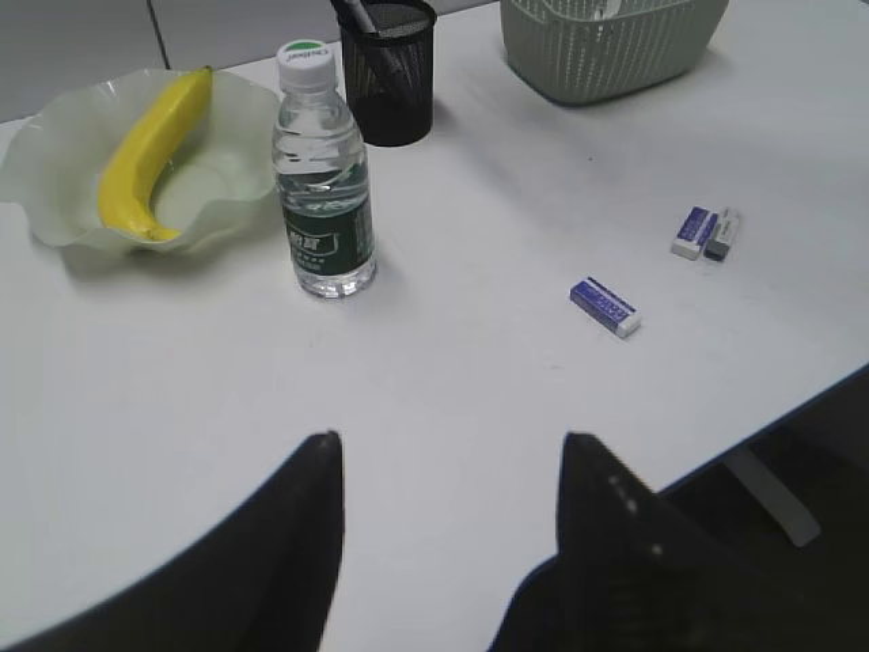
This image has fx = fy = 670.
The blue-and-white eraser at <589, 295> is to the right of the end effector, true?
yes

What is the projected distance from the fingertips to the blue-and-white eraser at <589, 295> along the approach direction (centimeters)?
33.9 cm

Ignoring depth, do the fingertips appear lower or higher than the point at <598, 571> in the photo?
higher

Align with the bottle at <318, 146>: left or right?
left

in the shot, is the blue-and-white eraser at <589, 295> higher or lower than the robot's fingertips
higher

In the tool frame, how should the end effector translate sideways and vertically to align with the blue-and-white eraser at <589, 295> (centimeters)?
right: 10.4 cm and down: 8.8 cm

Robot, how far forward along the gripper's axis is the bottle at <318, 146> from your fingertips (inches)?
11.7 in

